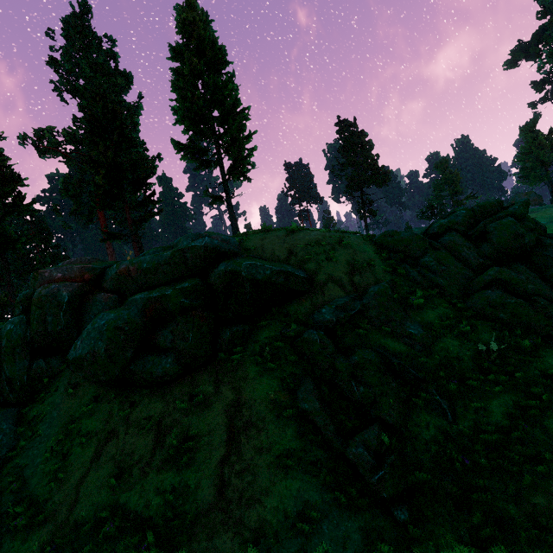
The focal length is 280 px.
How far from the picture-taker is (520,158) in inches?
2048

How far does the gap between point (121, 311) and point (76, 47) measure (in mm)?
47476

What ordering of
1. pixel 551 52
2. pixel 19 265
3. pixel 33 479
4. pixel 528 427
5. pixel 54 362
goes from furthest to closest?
pixel 551 52, pixel 19 265, pixel 54 362, pixel 33 479, pixel 528 427

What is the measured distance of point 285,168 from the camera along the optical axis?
245 ft

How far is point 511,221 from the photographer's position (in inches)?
496

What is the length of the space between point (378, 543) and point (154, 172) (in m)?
45.9

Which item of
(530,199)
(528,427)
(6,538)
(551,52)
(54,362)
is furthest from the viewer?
(530,199)

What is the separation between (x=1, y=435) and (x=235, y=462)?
883cm

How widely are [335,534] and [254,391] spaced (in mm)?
3404

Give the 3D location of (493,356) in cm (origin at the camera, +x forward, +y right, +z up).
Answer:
(784, 616, -227)

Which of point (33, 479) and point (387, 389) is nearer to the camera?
point (387, 389)

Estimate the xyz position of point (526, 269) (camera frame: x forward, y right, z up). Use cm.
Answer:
(1246, 1127, 33)

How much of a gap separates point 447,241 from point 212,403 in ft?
39.0

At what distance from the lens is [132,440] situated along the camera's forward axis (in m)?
7.71

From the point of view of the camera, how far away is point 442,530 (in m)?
5.06

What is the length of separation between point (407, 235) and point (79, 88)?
1694 inches

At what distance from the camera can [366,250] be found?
39.8 feet

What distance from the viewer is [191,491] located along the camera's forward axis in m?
6.39

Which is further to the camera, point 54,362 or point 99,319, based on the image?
point 54,362

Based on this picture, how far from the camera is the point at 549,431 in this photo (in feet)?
20.7

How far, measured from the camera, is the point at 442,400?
22.7 feet

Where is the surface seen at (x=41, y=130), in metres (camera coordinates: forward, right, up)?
(34.44, -29.33, 18.13)

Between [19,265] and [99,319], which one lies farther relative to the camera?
[19,265]
